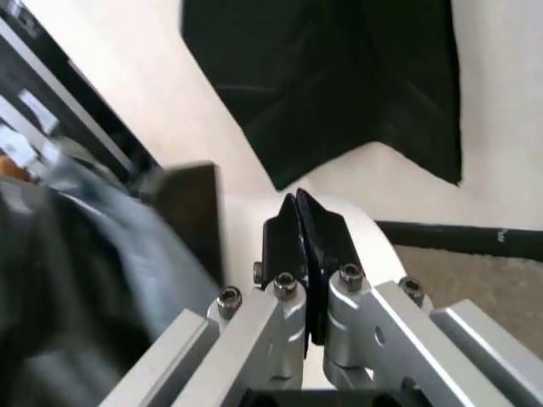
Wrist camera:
- depth from camera for point (x=349, y=114)
(Unit: centimeters) A rough figure will do.
- About 38 centimetres
- Who's farther from the camera here, point (x=293, y=160) or point (x=199, y=28)?
- Point (x=293, y=160)
- Determine whether point (x=500, y=45) is positioned farther from the camera than point (x=327, y=70). Return a boolean.
- False
- Is point (x=487, y=31) more than 16 centimetres from where the picture was taken? Return a boolean.
- True
